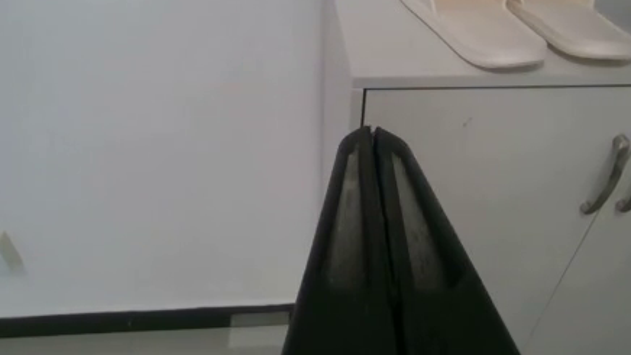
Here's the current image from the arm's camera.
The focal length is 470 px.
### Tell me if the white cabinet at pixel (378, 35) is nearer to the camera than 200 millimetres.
no

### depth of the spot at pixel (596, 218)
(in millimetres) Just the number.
440

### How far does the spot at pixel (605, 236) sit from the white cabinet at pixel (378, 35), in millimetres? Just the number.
315

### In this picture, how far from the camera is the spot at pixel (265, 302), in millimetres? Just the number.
930

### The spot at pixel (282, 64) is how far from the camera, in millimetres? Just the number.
605

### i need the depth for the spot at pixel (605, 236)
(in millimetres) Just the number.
460

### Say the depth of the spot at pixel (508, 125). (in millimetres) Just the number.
352

